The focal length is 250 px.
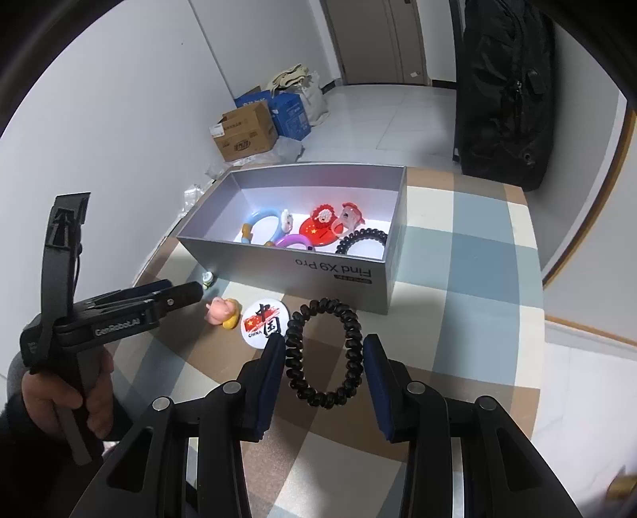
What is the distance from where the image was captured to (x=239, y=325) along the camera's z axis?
19.7 centimetres

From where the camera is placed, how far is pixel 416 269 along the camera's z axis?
18.7cm

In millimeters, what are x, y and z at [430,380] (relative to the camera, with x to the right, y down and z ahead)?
(68, 67, 138)

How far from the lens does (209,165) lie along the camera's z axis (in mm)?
1048

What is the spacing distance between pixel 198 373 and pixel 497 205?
1.078 feet

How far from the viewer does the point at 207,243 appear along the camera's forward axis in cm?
17.6

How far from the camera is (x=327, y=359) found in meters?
0.165

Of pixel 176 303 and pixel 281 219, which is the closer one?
pixel 176 303

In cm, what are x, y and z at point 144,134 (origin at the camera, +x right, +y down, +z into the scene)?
(-75.7, -59.5, 68.7)

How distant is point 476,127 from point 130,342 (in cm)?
59.6

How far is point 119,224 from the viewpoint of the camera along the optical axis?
72.4 cm

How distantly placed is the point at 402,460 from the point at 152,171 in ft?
3.891

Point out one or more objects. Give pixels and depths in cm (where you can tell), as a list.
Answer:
- pink pig charm (223, 312): 18.6 cm
- black spiral hair tie (324, 354)
- grey box (318, 275): 15.7 cm
- China badge (264, 322): 18.6 cm

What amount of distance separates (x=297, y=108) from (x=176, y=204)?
2.685 feet

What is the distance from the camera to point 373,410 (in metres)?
0.138

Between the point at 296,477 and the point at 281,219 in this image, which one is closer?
the point at 296,477

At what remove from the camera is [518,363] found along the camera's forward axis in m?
0.123

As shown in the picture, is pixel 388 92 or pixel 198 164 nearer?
pixel 198 164
